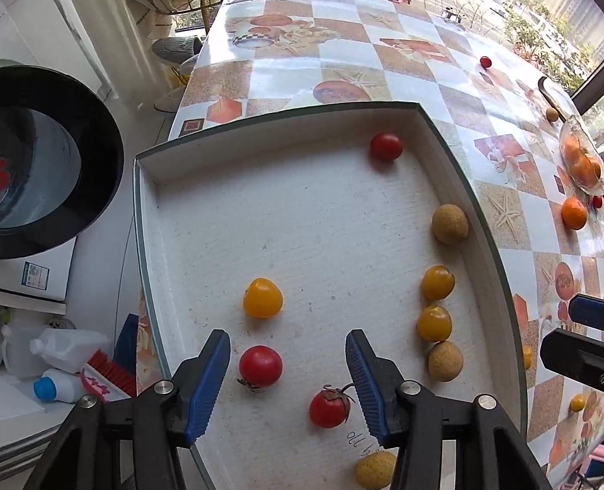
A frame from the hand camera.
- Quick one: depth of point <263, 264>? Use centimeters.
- Around 16.1 centimeters.
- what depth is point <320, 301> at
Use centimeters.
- Around 15.7 centimeters.
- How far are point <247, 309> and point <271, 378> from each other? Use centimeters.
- Around 3.9 centimeters.
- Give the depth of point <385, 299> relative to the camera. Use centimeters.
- Around 16.0 centimeters.
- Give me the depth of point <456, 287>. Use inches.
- Around 6.6 inches.
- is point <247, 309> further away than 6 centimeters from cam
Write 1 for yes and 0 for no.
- 1
